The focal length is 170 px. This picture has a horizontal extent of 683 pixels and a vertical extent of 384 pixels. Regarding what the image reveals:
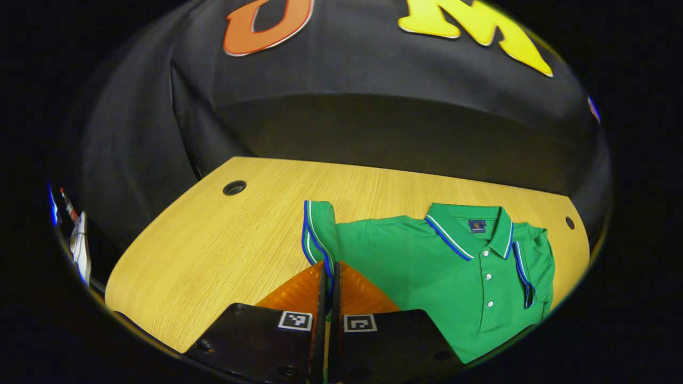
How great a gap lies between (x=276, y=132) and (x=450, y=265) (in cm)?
36.8

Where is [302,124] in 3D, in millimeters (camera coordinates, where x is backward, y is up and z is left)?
(-270, 142, 65)

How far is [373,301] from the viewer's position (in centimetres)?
7.8

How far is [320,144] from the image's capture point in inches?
11.61

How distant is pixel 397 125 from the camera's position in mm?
234

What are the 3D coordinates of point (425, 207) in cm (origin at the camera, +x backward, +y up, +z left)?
(-23.2, -2.0, -12.6)

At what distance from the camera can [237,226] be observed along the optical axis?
0.21 metres

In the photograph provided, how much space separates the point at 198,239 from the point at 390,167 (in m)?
0.35

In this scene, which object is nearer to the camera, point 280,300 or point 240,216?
point 280,300

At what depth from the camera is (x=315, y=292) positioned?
86 millimetres

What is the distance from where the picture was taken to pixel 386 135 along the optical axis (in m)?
0.25

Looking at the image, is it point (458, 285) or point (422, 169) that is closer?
point (458, 285)

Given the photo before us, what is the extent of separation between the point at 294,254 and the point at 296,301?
4.13 inches

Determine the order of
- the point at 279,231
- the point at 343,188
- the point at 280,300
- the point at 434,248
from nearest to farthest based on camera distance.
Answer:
1. the point at 280,300
2. the point at 434,248
3. the point at 279,231
4. the point at 343,188

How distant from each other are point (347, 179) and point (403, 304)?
0.23 meters

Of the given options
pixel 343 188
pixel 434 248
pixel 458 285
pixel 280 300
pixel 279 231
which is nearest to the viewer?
pixel 280 300

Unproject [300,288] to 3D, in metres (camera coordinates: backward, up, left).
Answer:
(-0.089, -0.066, 0.025)

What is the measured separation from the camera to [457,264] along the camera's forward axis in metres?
0.15

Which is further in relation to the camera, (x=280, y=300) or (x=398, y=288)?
(x=398, y=288)

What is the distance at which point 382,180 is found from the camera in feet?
0.93

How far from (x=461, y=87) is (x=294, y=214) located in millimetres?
331

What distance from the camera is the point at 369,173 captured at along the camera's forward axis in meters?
0.30

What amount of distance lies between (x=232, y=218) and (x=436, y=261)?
0.29 m
